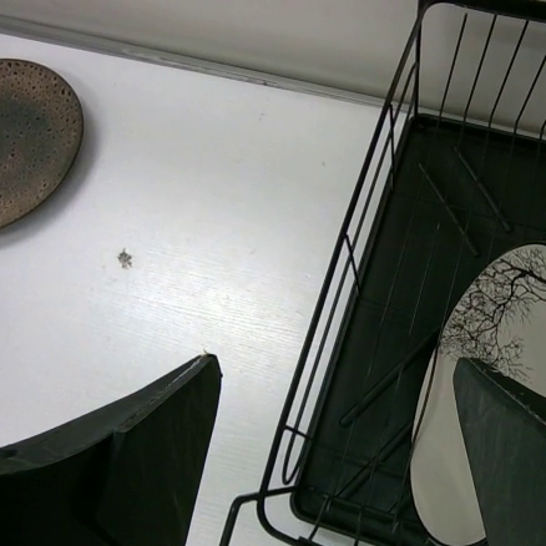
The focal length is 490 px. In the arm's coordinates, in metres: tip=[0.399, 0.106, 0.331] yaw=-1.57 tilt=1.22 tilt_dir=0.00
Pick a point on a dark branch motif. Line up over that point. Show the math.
Dark branch motif: at (522, 279)
Going straight down, the gripper lands at: (341, 442)
Offset right in the picture ≈ 0.130 m
Offset up in the picture ≈ 0.102 m
Picture right, in the arm's axes = (cos(yaw), sin(yaw)) = (cos(-1.57), sin(-1.57)) = (0.001, -1.000)
Picture up, in the arm's axes = (-sin(yaw), cos(yaw)) = (1.000, 0.001)
Move = offset right · picture right + offset up · picture up = 0.130 · (0.001, -1.000) + 0.102 · (1.000, 0.001) = (0.102, -0.130) m
Goal = tip + move = (0.399, 0.106) + (0.102, -0.130) = (0.501, -0.024) m
Distance to move = √(0.102² + (-0.130)²) = 0.165 m
Lined up already (within 0.02 m)? 0.165 ≥ 0.02, so no
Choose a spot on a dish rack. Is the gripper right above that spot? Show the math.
Dish rack: at (536, 121)
Going straight down, the gripper lands at: (341, 442)
Offset right in the picture ≈ 0.198 m
Offset up in the picture ≈ 0.308 m
Picture right, in the arm's axes = (cos(yaw), sin(yaw)) = (cos(-1.57), sin(-1.57)) = (0.001, -1.000)
Picture up, in the arm's axes = (-sin(yaw), cos(yaw)) = (1.000, 0.001)
Move = offset right · picture right + offset up · picture up = 0.198 · (0.001, -1.000) + 0.308 · (1.000, 0.001) = (0.308, -0.198) m
Goal = tip + move = (0.399, 0.106) + (0.308, -0.198) = (0.707, -0.092) m
Distance to move = √(0.308² + (-0.198)²) = 0.366 m
Lined up (within 0.02 m)? 0.366 ≥ 0.02, so no
